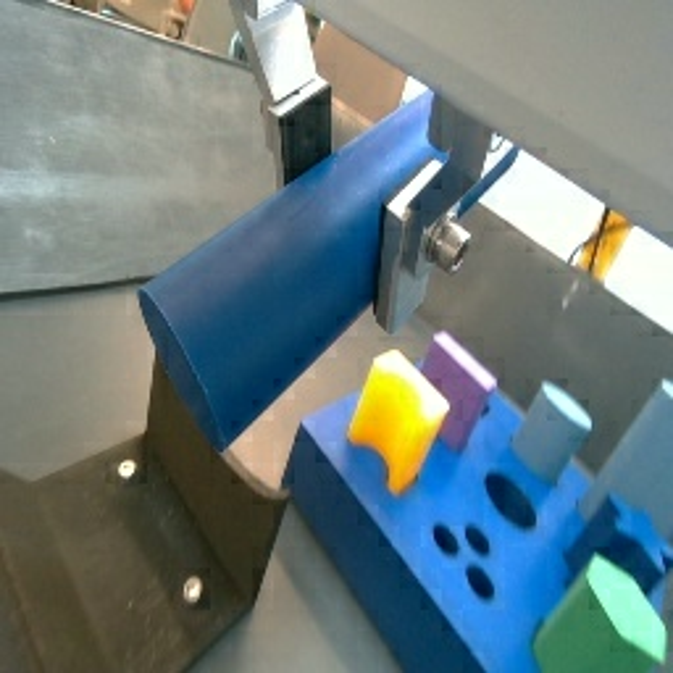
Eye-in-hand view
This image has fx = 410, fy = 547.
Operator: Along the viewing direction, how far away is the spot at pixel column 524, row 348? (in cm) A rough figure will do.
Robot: 53 centimetres.
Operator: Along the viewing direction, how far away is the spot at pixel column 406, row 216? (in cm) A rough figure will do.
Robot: 12 centimetres.
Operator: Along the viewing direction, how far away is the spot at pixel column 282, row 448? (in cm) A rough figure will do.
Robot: 34 centimetres.
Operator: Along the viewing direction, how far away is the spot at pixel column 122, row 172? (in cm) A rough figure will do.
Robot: 41 centimetres.
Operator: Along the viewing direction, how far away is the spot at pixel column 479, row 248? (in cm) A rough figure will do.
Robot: 56 centimetres.
